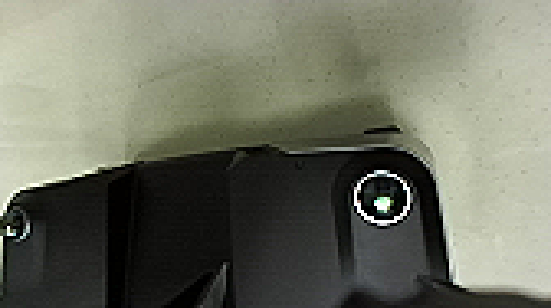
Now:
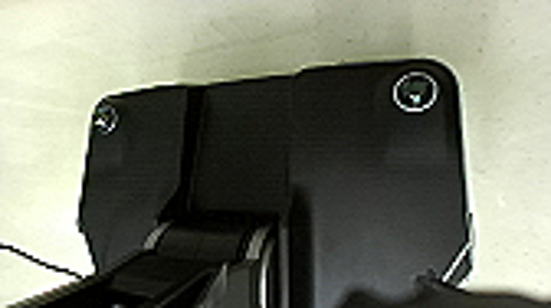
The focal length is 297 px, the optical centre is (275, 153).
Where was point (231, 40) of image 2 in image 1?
[178, 87]
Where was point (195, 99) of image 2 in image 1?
[120, 194]
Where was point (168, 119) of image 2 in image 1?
[88, 224]
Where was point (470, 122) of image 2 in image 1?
[458, 172]
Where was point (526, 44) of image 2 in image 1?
[515, 75]
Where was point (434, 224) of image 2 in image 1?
out of view
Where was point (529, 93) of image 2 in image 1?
[524, 134]
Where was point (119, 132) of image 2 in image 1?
[34, 240]
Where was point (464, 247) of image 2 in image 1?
out of view
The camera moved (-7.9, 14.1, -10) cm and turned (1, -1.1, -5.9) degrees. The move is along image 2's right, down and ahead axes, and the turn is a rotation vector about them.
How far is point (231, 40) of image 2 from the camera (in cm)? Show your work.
In image 1: (178, 87)
Lens distortion: small
Corrected for the turn = (178, 87) rotated by (-1, 1.1, 5.9) degrees = (192, 84)
Parallax in y = 84 − 40 = 44 px
Pixels from centre = 84 − 153 = -69 px
Depth = (focal length × move down − pixels from centre × move ahead) ÷ parallax = (297 × 14.1 − (-69) × (-10)) ÷ 44 = (4187.7 − 690) ÷ 44 = 3497.7 ÷ 44 = 79.5 cm
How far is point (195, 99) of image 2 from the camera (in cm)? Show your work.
In image 1: (120, 194)
Lens distortion: small
Corrected for the turn = (120, 194) rotated by (-1, 1.1, 5.9) degrees = (123, 183)
Parallax in y = 183 − 99 = 84 px
Pixels from centre = 183 − 153 = 30 px
Depth = (focal length × move down − pixels from centre × move ahead) ÷ parallax = (297 × 14.1 − 30 × (-10)) ÷ 84 = (4187.7 − (-300)) ÷ 84 = 4487.7 ÷ 84 = 53.4 cm
